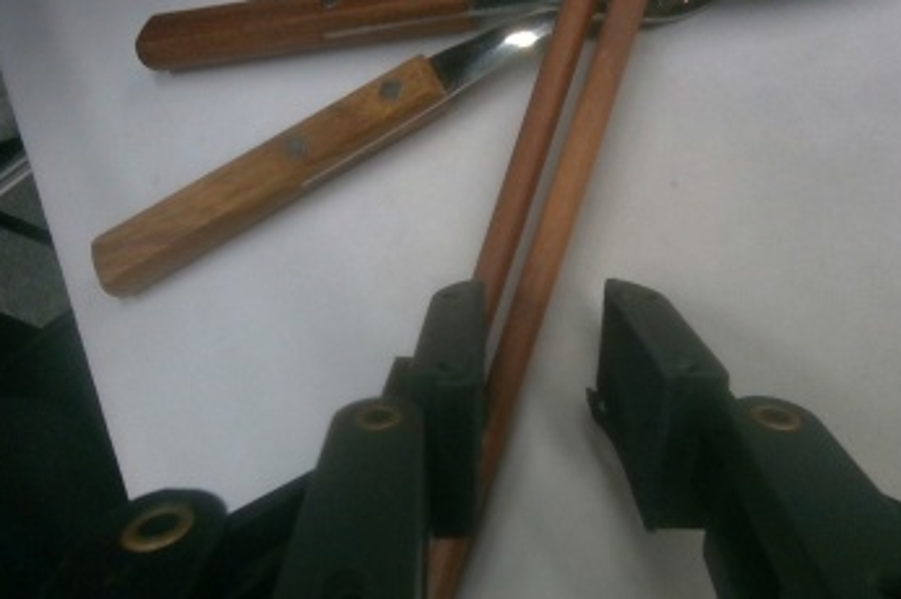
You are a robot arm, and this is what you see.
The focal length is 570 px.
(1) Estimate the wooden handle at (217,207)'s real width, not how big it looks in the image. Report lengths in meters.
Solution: Around 0.015 metres, I'd say.
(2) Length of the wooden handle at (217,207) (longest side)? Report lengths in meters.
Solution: 0.095 metres end to end.
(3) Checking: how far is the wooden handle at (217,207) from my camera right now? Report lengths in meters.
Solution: Roughly 0.135 metres.
